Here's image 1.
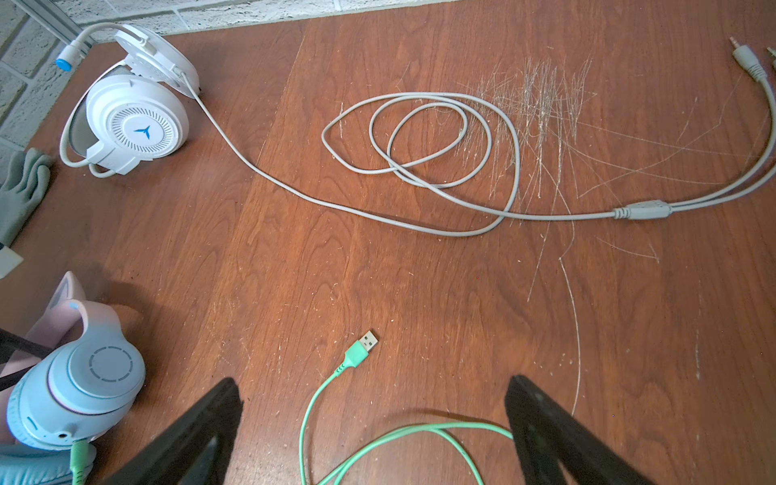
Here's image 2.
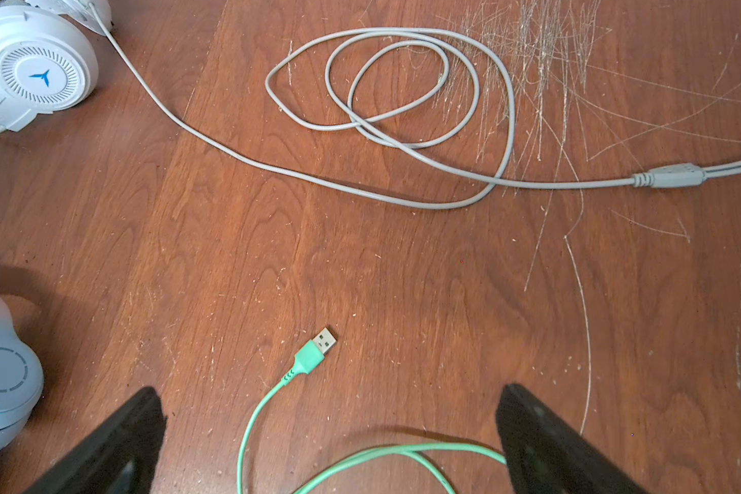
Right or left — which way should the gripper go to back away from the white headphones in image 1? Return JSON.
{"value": "right"}
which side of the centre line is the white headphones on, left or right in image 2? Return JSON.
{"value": "left"}
